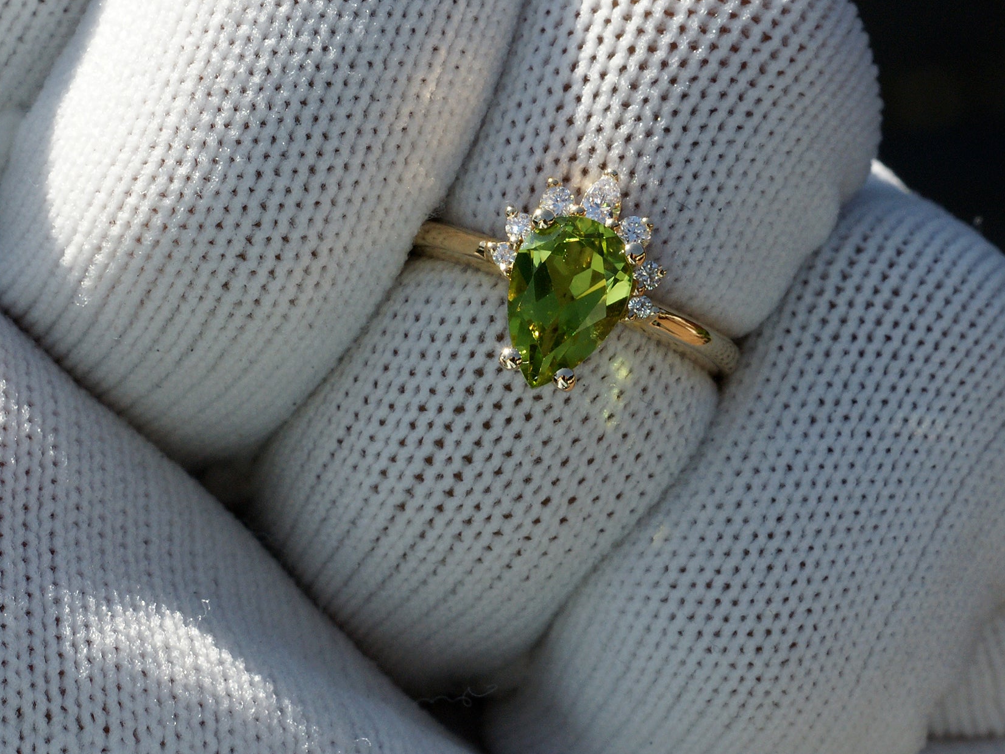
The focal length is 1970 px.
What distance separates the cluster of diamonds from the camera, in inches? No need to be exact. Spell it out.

four inches

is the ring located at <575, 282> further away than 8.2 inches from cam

no

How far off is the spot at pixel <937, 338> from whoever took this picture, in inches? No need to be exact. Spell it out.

four inches

